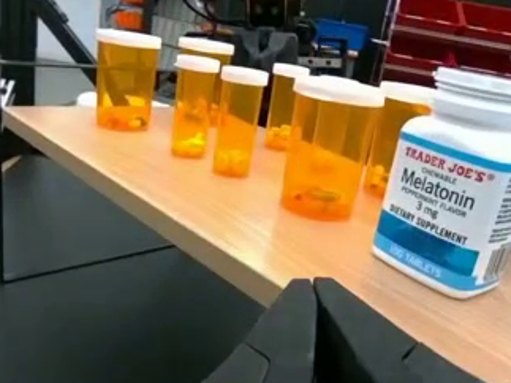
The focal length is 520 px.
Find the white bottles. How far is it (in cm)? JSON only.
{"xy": [456, 184], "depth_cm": 18.8}
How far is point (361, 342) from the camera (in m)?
0.07
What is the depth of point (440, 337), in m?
0.17
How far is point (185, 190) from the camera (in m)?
0.27
